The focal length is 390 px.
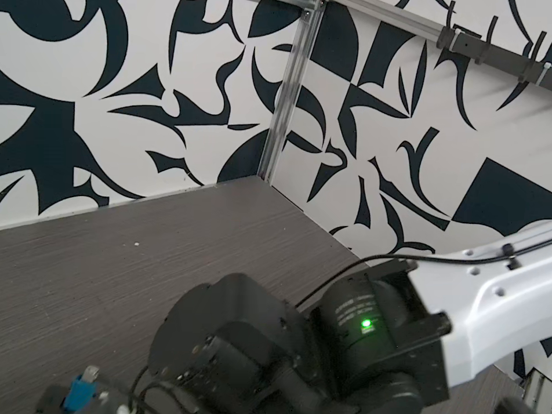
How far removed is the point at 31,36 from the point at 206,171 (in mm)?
431

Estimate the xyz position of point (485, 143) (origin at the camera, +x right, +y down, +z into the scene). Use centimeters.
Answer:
(38.9, -11.0, 69.4)

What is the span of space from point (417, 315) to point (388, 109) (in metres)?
0.650

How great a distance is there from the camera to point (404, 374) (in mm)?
218

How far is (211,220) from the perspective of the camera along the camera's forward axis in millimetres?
803

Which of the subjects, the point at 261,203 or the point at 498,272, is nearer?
the point at 498,272

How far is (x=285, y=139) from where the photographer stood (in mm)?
1018

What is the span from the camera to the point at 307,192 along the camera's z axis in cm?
100.1

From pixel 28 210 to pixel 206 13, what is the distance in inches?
17.54

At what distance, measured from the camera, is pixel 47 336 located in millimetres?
502

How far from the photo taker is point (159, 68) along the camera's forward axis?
2.350 ft

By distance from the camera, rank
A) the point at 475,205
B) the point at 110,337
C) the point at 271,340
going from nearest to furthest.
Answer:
the point at 271,340
the point at 110,337
the point at 475,205

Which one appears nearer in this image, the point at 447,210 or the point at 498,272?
the point at 498,272

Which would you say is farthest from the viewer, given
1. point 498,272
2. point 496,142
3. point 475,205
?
point 475,205

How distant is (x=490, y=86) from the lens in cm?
67.0

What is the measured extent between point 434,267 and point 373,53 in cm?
66.3

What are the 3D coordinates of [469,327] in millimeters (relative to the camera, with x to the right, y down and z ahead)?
(113, 65, 219)

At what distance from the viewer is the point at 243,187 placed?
0.956 metres

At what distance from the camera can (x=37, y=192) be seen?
2.195 ft

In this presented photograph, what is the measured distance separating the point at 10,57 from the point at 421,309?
23.87 inches

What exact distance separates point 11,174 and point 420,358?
0.650 m

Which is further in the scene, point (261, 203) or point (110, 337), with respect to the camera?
point (261, 203)

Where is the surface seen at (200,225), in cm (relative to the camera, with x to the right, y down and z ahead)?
(-14.5, 3.4, 78.2)
